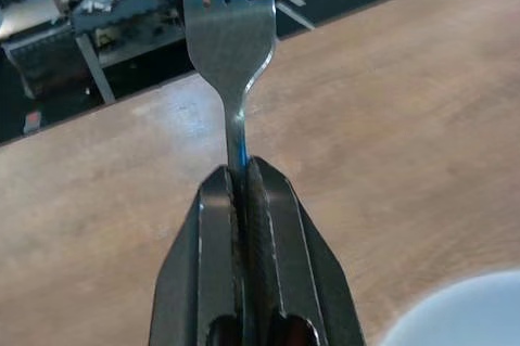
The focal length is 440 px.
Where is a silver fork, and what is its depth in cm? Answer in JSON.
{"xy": [231, 28], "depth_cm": 12.0}
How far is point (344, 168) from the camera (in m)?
0.325
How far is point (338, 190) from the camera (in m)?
0.308
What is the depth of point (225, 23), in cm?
12.0
